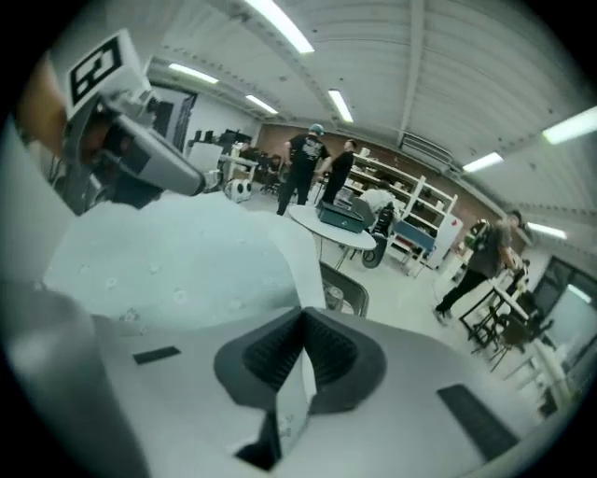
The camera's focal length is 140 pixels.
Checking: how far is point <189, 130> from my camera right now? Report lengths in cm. 323.7 centimetres
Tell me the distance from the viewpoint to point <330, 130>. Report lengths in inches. 152.4 inches
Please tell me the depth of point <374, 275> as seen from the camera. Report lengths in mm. 1778 millimetres
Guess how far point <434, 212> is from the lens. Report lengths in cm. 290.5 centimetres
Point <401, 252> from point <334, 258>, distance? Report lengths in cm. 257.2 centimetres
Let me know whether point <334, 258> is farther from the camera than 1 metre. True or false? true
